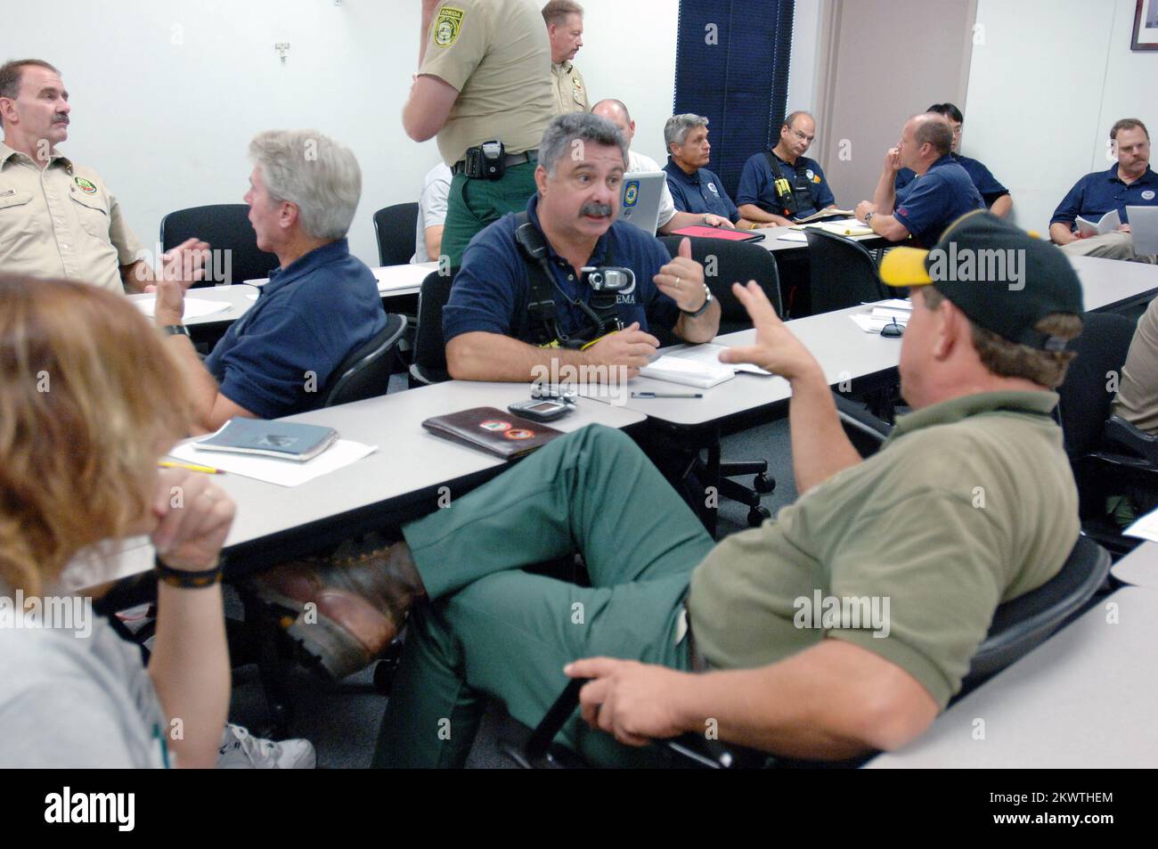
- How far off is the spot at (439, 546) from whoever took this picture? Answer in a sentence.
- It's about 207 centimeters away.
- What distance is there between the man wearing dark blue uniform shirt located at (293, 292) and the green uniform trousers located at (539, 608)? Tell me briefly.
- Around 88 centimeters.
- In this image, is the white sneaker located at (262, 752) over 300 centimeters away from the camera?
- No.
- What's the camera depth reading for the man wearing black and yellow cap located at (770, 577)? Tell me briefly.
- 176 centimeters from the camera.
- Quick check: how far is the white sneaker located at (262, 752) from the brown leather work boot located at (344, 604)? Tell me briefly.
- 38 centimeters
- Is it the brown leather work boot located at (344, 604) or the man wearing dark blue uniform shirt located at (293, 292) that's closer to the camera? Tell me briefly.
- The brown leather work boot, I think.
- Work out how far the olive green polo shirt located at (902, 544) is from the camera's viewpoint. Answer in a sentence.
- It's 154 centimeters away.
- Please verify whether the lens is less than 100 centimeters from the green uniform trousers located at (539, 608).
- No.
